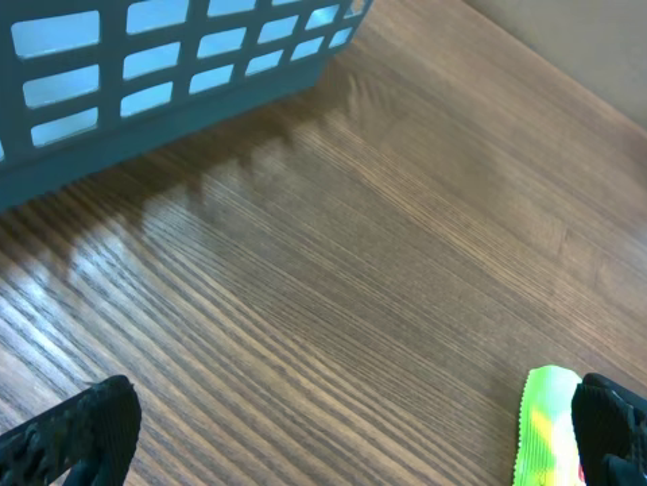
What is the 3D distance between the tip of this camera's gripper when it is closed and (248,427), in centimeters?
11.7

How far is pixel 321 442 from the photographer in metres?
0.200

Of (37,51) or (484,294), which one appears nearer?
(37,51)

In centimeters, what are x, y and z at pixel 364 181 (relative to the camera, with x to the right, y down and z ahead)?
(2.9, -4.2, 30.0)

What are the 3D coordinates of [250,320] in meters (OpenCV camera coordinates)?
(-0.036, 0.039, 0.221)

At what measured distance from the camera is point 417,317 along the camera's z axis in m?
0.253

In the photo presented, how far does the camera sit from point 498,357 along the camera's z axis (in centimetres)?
25.6

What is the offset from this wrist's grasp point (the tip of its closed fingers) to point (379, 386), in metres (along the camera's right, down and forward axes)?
(0.022, 0.040, 0.128)

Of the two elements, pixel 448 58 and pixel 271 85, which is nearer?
pixel 271 85

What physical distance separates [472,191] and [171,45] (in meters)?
0.235

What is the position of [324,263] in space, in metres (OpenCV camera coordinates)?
(0.001, 0.012, 0.253)

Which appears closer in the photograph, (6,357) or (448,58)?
(6,357)

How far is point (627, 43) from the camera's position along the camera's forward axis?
47.9 cm

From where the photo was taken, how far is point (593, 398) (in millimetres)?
83

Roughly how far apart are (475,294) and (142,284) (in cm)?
19.5

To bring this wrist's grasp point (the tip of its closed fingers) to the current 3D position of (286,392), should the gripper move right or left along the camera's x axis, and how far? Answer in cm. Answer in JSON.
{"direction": "left", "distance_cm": 2.4}

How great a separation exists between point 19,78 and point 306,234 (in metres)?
0.150

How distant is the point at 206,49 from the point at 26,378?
15.8 centimetres

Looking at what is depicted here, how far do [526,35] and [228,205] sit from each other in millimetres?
478

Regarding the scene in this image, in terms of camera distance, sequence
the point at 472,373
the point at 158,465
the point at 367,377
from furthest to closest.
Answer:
the point at 472,373, the point at 367,377, the point at 158,465

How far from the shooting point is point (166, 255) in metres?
0.227

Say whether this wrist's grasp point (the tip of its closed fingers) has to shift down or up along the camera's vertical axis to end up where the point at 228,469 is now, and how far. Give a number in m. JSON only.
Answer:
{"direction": "down", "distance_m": 0.060}

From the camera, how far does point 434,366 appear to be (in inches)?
9.40

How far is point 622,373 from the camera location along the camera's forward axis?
28.0cm

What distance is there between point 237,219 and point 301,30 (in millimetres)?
111

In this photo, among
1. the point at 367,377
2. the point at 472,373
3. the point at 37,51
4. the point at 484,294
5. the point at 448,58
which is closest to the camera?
the point at 37,51

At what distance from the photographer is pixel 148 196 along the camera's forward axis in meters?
0.242
